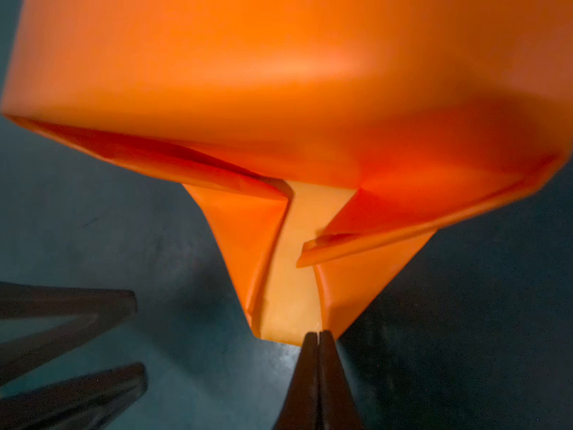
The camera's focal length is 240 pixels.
A string stretched from the surface at 166,228 to the surface at 401,377 would measure 148 millimetres.
A string stretched from the surface at 531,280 to the surface at 173,259 would measure 175 millimetres.
A string stretched from the surface at 453,414 to the surface at 266,372 would measure 82 millimetres.
The distance from the camera to the surface at 453,414 comes out to 87 millimetres.
For the surface at 166,228 versus the surface at 531,280, the deeper object is the surface at 166,228.
Of the surface at 266,372 and the surface at 401,377, the camera is farther from the surface at 266,372.
